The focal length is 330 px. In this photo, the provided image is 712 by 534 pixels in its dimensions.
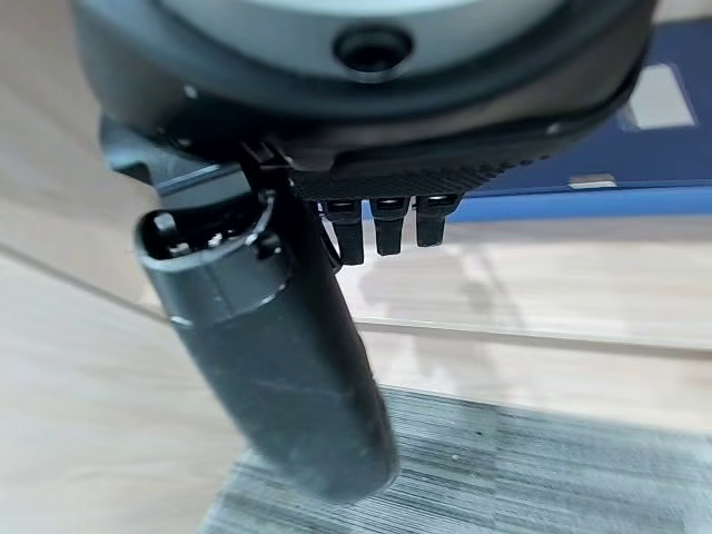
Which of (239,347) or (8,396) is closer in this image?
(239,347)

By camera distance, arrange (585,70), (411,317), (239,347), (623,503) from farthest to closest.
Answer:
1. (623,503)
2. (411,317)
3. (239,347)
4. (585,70)

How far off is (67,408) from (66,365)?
0.178 feet

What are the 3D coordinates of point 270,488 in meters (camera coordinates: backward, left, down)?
(-0.670, 0.168, 0.420)

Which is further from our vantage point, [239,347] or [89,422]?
[89,422]

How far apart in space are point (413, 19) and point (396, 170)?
25mm

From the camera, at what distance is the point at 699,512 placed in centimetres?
45.3

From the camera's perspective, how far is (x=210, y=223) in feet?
0.194

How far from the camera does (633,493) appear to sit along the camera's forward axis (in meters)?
0.490

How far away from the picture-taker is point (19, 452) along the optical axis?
13.94 inches

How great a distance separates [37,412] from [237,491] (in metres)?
0.443

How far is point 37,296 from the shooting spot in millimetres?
343

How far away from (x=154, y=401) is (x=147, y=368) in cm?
5.5

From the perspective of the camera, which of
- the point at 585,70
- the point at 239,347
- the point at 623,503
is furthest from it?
the point at 623,503

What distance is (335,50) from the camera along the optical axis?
0.137 ft

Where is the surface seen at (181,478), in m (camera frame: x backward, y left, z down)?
(-0.551, 0.284, 0.329)

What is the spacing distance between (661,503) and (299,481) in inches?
25.39

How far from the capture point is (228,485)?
650mm

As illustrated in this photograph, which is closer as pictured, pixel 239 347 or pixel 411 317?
pixel 239 347

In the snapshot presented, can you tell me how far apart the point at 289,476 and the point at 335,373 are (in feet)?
0.162

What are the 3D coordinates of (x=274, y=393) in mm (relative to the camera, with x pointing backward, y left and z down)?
(-72, 17, 25)

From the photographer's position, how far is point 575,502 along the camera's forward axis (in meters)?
0.509

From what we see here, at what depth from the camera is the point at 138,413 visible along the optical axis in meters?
0.457
